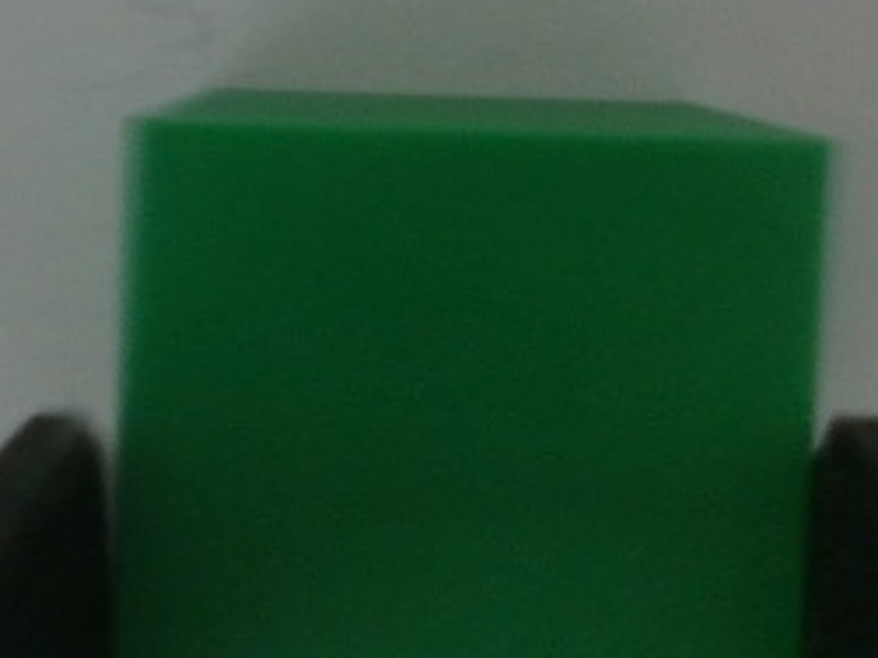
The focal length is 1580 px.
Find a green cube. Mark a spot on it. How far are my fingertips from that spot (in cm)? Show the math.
Where the fingertips would meet: at (454, 531), depth ≈ 11.9 cm
Green cube: at (473, 292), depth ≈ 11.2 cm
Ahead = object depth - fingertip depth = 11.2 - 11.9 = -0.7 cm
Right of the fingertips ≈ 0.1 cm
Down from the fingertips ≈ -1.9 cm
Straight-line distance = √(ahead² + right² + down²) = √((-0.7)² + 0.1² + (-1.9)²) = 2.0 cm
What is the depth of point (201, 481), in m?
0.11
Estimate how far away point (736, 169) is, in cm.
11.5
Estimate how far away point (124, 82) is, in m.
0.17
